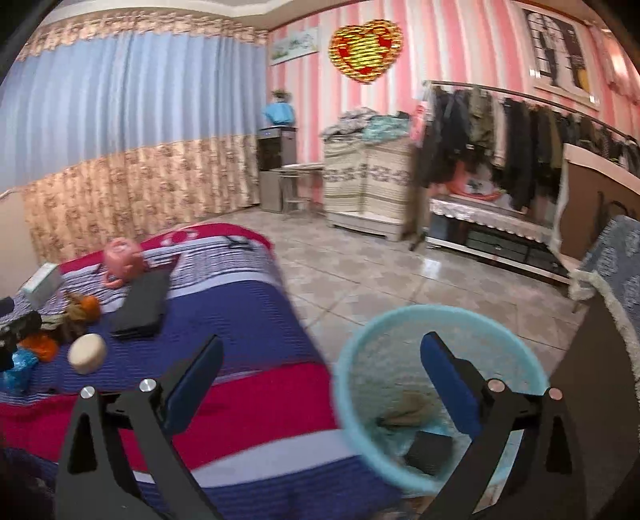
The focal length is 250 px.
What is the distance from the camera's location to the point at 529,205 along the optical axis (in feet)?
3.905

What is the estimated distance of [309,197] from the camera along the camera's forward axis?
2.714m

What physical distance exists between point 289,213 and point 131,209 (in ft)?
5.739

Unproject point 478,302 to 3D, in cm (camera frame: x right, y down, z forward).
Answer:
(86.3, 22.0, 114.6)

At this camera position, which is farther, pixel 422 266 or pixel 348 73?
pixel 348 73

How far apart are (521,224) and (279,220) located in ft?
7.355

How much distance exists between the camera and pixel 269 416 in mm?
171

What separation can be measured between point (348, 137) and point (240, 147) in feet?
4.850

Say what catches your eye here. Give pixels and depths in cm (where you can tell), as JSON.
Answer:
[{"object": "red heart ornament", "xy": [366, 50]}, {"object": "basket", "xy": [352, 360], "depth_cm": 24.0}]

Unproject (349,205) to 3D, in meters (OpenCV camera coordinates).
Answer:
(0.239, -0.486, 2.038)

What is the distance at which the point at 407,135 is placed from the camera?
155.3cm

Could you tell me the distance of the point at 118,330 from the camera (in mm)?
227

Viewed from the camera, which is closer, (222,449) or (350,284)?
(222,449)

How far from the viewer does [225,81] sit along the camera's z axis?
2117 mm

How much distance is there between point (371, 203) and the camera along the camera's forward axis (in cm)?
192.2

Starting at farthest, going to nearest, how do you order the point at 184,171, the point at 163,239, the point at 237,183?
the point at 237,183 > the point at 184,171 > the point at 163,239

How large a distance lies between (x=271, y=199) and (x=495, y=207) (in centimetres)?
235.1

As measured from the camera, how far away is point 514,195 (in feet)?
4.001
